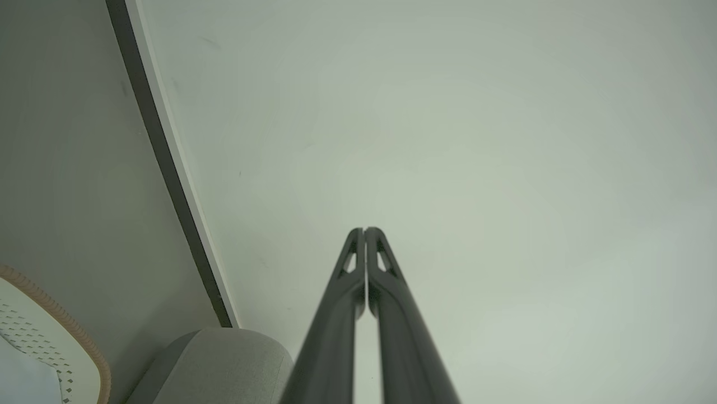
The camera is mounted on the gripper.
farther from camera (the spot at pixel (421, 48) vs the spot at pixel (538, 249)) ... The spot at pixel (538, 249).
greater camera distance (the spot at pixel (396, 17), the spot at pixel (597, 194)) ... The spot at pixel (597, 194).
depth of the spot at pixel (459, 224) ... 71 centimeters.
